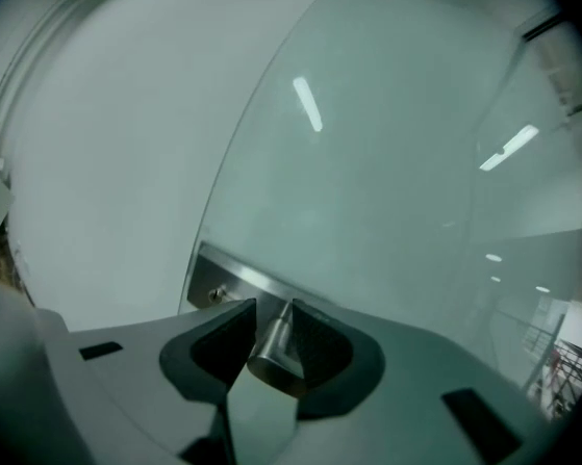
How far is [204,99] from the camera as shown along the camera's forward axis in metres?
0.156

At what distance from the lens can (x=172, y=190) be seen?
167 millimetres

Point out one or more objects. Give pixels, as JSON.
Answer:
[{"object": "short handle peg", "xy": [273, 344]}]

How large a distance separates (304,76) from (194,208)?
0.717 ft

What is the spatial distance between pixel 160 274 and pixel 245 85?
28.4 cm

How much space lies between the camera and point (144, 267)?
172mm

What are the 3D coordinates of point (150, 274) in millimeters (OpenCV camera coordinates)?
(-200, 64, 174)

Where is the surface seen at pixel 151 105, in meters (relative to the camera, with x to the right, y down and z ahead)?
(-0.208, -0.191, 0.140)

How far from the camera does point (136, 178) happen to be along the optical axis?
159 millimetres

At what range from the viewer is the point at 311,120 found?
0.151m

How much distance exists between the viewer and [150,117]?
0.145m

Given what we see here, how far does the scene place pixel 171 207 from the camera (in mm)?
168

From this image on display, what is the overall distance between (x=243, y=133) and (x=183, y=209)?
4.68 inches

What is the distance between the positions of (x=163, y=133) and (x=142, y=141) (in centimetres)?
4.0

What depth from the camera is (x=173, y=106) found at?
15.1 cm
